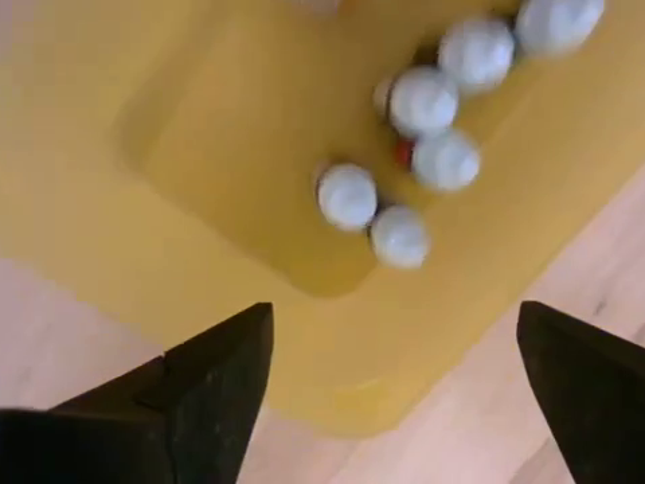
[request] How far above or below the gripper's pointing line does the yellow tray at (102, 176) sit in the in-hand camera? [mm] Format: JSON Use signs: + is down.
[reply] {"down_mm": -25}
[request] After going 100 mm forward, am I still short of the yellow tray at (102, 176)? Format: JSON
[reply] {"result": false}
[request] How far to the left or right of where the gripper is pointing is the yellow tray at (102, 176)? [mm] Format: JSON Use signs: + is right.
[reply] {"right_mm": -106}
